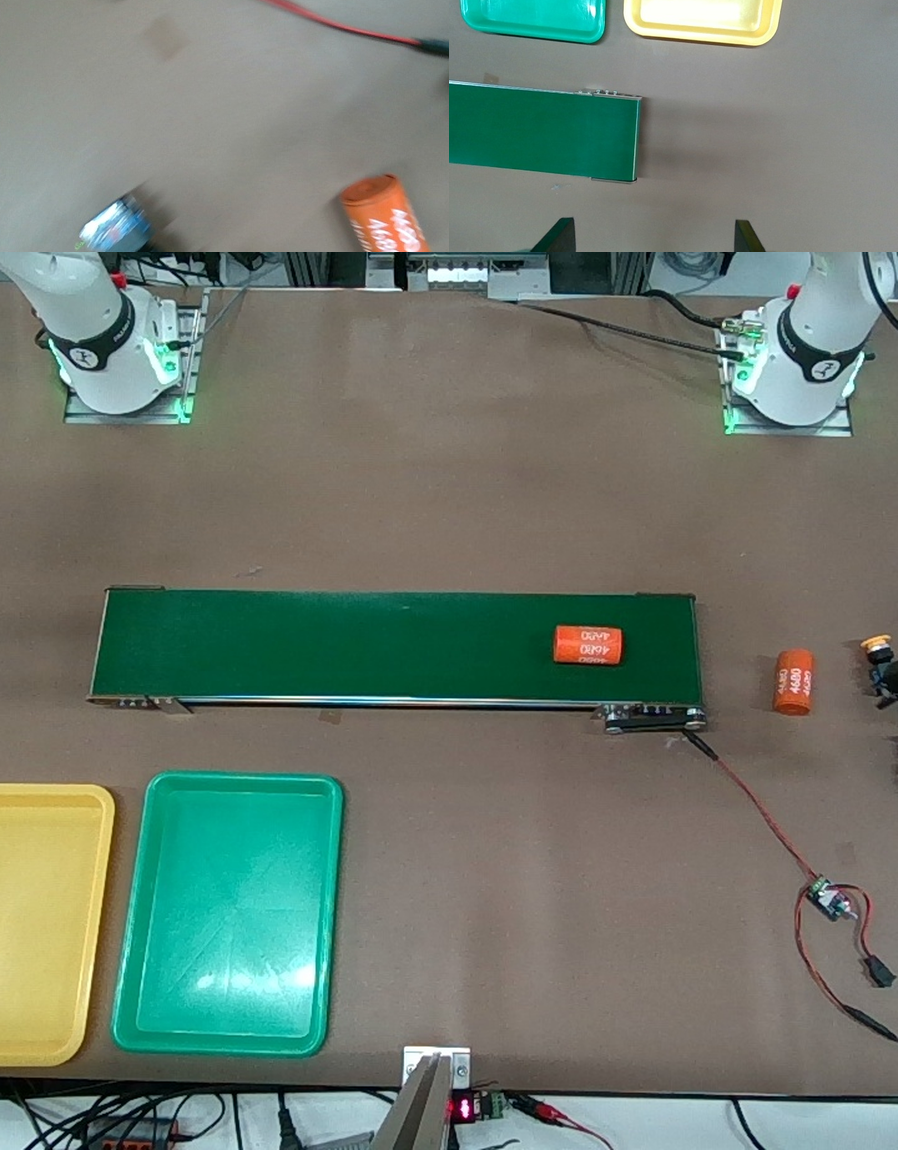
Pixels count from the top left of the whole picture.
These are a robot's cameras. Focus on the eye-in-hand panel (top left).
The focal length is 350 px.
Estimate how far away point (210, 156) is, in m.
0.28
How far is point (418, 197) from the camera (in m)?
0.29
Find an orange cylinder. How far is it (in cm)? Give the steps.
Position in the image: (390, 233)
Endpoints: (362, 247), (417, 222)
Apparent size = sqrt((417 - 362)^2 + (247 - 222)^2) = 60 px
Real size: about 4.5 cm
Depth = focal length * real size / apparent size = 350 * 4.5 / 60 = 26.2 cm
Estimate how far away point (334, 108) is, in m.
0.28
